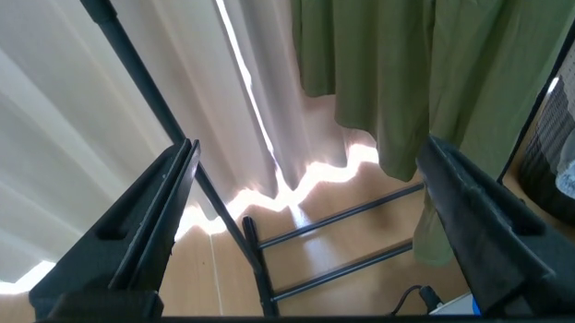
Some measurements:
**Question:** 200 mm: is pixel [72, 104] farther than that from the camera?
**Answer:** yes

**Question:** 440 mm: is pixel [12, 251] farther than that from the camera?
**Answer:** yes

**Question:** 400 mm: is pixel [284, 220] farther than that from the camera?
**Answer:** yes

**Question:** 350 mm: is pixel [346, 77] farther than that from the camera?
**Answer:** yes

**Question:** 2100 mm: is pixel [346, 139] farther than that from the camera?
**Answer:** no

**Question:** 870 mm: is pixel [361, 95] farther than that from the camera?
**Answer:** no

